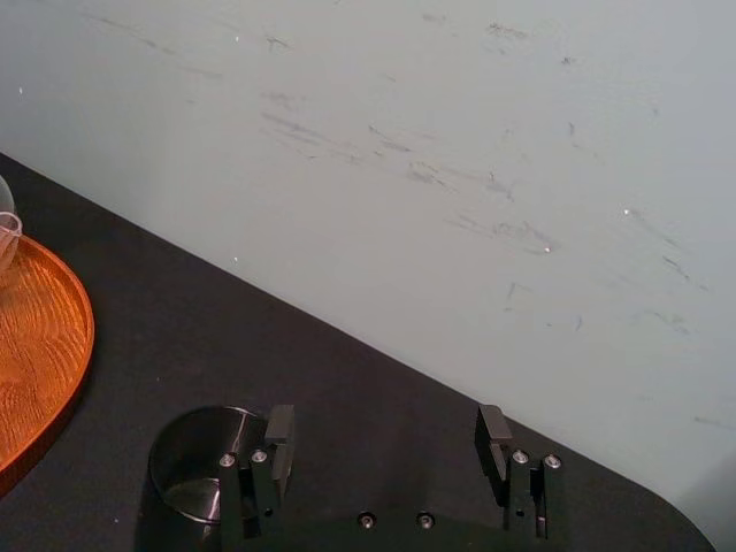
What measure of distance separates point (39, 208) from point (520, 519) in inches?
19.51

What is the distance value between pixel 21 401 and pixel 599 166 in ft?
1.33

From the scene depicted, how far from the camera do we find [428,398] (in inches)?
15.70

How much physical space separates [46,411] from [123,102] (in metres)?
0.31

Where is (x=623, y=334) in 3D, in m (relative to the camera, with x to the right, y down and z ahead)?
(0.207, 0.042, 0.369)

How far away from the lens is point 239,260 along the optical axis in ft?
1.49

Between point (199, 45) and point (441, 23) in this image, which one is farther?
point (199, 45)

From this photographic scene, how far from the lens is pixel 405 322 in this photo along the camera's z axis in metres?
0.42

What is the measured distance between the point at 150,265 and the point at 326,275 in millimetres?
164

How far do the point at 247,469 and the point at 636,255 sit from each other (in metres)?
0.33

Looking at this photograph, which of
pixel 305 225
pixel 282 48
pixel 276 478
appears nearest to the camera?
pixel 276 478

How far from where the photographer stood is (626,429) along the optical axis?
39.6 centimetres

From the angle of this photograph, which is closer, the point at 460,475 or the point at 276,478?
the point at 276,478

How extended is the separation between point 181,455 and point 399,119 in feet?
0.93

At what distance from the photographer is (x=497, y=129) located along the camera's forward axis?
34.4 cm

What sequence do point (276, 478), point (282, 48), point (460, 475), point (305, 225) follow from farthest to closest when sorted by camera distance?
point (305, 225) → point (282, 48) → point (460, 475) → point (276, 478)

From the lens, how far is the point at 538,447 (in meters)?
0.39

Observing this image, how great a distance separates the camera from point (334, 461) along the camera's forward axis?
1.004 ft

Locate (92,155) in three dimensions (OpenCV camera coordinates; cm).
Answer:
(-28.8, -13.2, 46.5)

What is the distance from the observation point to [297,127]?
15.35 inches

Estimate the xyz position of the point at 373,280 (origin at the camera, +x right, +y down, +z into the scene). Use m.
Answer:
(0.002, -0.003, 0.419)

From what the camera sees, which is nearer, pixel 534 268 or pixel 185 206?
pixel 534 268

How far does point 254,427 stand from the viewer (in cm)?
24.6
